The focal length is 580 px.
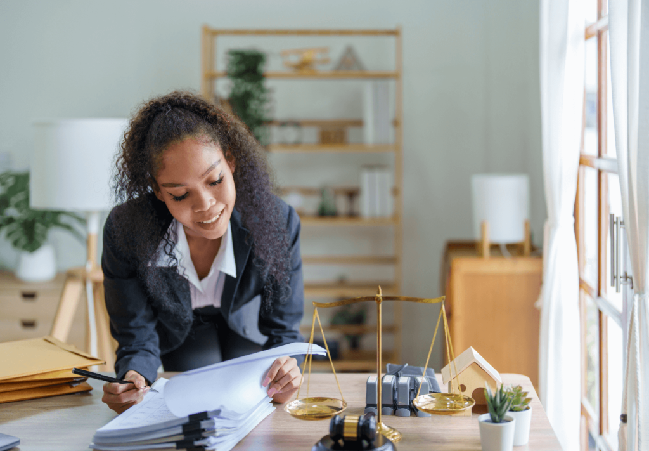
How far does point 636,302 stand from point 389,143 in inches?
77.7

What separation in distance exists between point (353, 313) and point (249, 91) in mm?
1381

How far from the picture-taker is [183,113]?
1326 mm

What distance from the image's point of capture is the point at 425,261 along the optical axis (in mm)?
3430

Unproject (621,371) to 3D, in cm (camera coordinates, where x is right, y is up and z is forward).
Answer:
(94, -46, 184)

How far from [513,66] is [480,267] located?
1327mm

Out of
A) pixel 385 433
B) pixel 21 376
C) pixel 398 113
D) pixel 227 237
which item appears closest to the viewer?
pixel 385 433

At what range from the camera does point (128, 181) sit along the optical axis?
142cm

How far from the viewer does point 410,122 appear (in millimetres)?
3348

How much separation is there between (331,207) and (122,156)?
192 cm

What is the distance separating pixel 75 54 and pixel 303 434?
10.2 ft

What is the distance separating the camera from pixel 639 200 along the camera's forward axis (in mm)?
1274

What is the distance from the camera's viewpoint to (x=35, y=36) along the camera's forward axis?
3.43 m

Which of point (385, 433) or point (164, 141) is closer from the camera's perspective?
point (385, 433)

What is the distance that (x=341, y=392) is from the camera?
3.87 ft

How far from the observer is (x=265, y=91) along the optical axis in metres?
3.06

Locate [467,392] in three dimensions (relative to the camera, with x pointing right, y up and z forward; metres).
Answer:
(0.27, -0.32, 1.11)

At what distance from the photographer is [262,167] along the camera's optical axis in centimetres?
151

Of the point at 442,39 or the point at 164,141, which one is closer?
the point at 164,141

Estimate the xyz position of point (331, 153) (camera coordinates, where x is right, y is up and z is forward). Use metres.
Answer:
(0.04, 0.43, 3.42)

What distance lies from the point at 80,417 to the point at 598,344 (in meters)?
1.70

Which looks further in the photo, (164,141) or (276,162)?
(276,162)

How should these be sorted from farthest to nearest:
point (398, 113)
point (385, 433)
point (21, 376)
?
point (398, 113) > point (21, 376) > point (385, 433)
